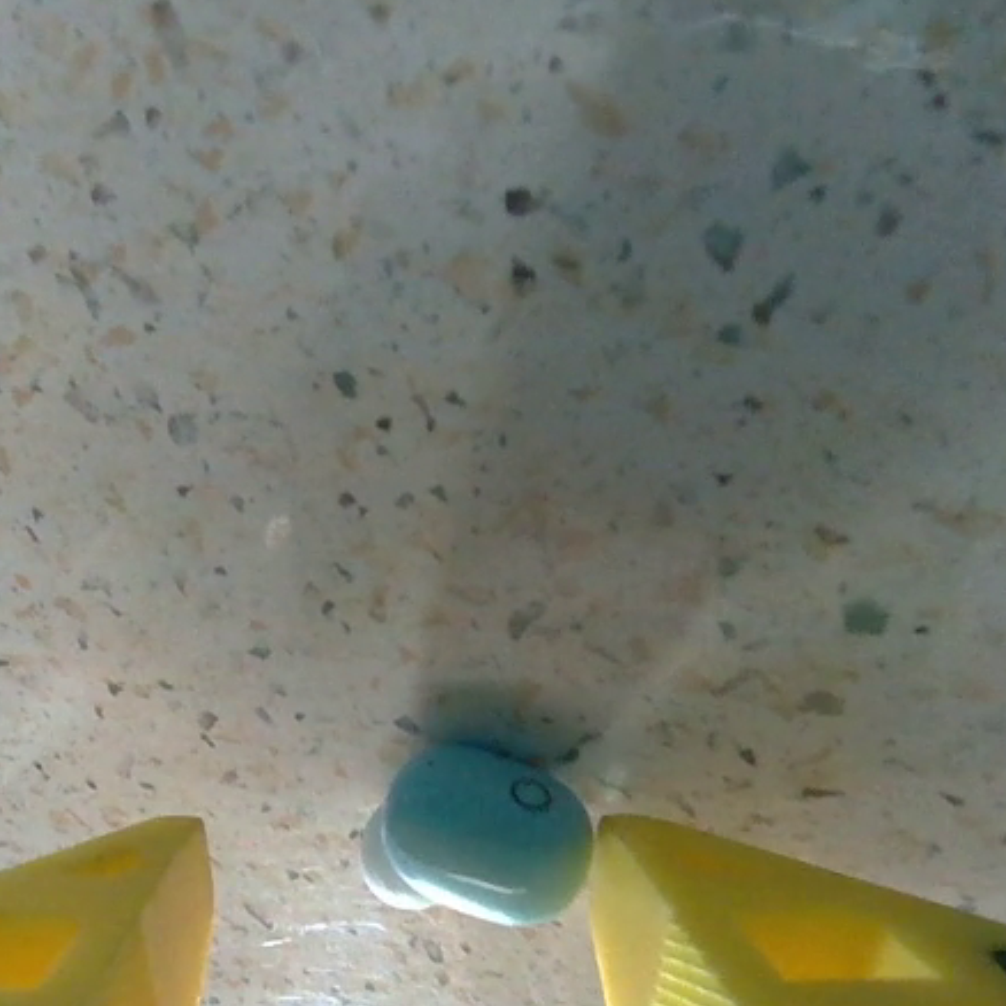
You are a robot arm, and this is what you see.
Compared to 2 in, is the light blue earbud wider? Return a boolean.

false

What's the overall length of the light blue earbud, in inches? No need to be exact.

roughly 1 in

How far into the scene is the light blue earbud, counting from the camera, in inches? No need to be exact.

roughly 4 in

